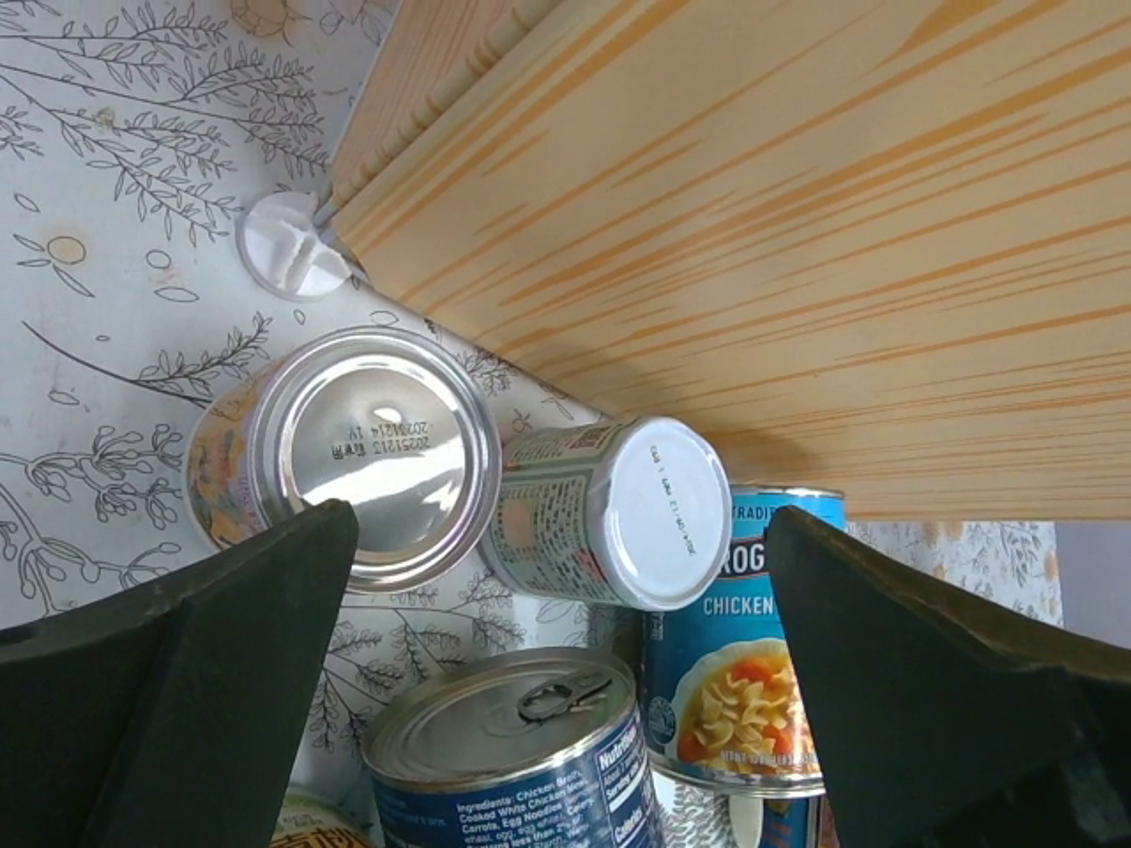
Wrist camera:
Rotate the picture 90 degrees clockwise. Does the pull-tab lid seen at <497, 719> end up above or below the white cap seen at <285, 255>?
below

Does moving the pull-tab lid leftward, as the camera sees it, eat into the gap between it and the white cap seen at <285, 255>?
yes

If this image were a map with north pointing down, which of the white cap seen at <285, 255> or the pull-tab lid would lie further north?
the pull-tab lid

